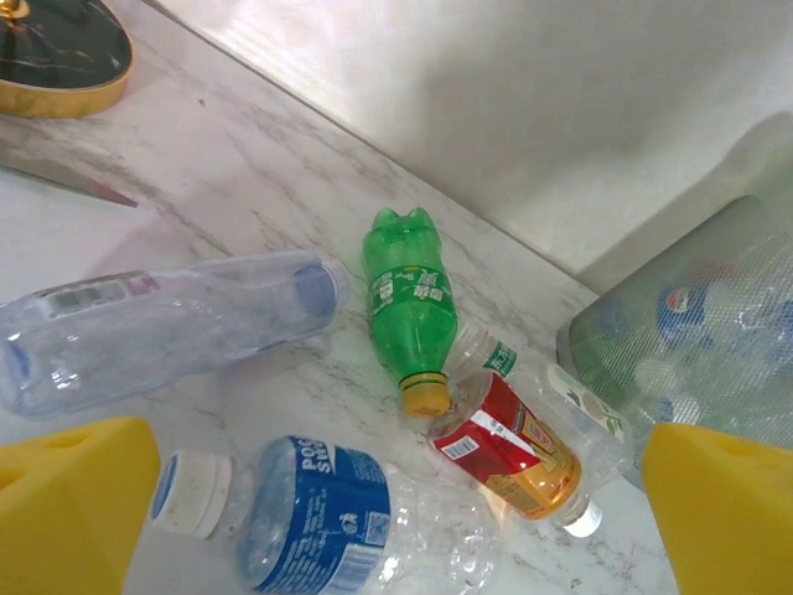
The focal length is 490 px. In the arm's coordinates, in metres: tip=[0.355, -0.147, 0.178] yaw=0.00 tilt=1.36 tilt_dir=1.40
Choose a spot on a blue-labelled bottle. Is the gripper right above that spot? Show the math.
Blue-labelled bottle: at (310, 521)
Spot straight below the gripper: below the image
Gap right in the image: about 0.036 m
Gap up in the image: about 0.022 m
Image right, in the arm's axes = (cos(yaw), sin(yaw)) = (cos(0.00), sin(0.00)) = (1.000, 0.000)
Image up, in the arm's axes = (-sin(yaw), cos(yaw)) = (0.000, 1.000)
Move = gap right * image right + gap up * image up = 0.036 * (1.000, 0.000) + 0.022 * (0.000, 1.000) = (0.036, 0.022) m
Target = tip + move = (0.355, -0.147) + (0.036, 0.022) = (0.391, -0.125) m
Length of the move = sqrt(0.036^2 + 0.022^2) = 0.042 m
Lined up (within 0.02 m)? 0.042 >= 0.02, so no
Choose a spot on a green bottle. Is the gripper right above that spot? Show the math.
Green bottle: at (411, 303)
Spot straight below the gripper: below the image
Gap right in the image: about 0.092 m
Gap up in the image: about 0.177 m
Image right, in the arm's axes = (cos(yaw), sin(yaw)) = (cos(0.00), sin(0.00)) = (1.000, 0.000)
Image up, in the arm's axes = (-sin(yaw), cos(yaw)) = (0.000, 1.000)
Move = gap right * image right + gap up * image up = 0.092 * (1.000, 0.000) + 0.177 * (0.000, 1.000) = (0.092, 0.177) m
Target = tip + move = (0.355, -0.147) + (0.092, 0.177) = (0.447, 0.030) m
Length of the move = sqrt(0.092^2 + 0.177^2) = 0.199 m
Lined up (within 0.02 m)? 0.199 >= 0.02, so no
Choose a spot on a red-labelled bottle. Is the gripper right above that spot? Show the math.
Red-labelled bottle: at (508, 446)
Spot straight below the gripper: below the image
Gap right in the image: about 0.171 m
Gap up in the image: about 0.101 m
Image right, in the arm's axes = (cos(yaw), sin(yaw)) = (cos(0.00), sin(0.00)) = (1.000, 0.000)
Image up, in the arm's axes = (-sin(yaw), cos(yaw)) = (0.000, 1.000)
Move = gap right * image right + gap up * image up = 0.171 * (1.000, 0.000) + 0.101 * (0.000, 1.000) = (0.171, 0.101) m
Target = tip + move = (0.355, -0.147) + (0.171, 0.101) = (0.526, -0.046) m
Length of the move = sqrt(0.171^2 + 0.101^2) = 0.199 m
Lined up (within 0.02 m)? 0.199 >= 0.02, so no
